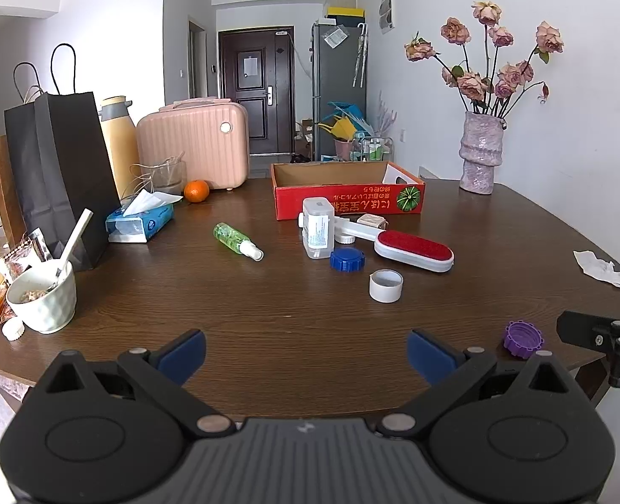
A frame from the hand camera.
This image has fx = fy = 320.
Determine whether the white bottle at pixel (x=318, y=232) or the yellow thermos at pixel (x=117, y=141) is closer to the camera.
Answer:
That's the white bottle.
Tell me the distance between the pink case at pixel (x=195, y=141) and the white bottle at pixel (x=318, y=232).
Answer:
19.0 inches
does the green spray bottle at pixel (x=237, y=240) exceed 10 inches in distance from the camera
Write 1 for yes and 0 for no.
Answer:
1
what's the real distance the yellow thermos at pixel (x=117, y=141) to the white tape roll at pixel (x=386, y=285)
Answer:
31.5 inches
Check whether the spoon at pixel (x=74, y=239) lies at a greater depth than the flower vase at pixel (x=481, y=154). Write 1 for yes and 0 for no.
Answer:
0
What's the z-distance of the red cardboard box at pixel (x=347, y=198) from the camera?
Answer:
Somewhere near 25.5 inches.
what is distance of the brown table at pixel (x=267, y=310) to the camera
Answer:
The depth is 15.7 inches.
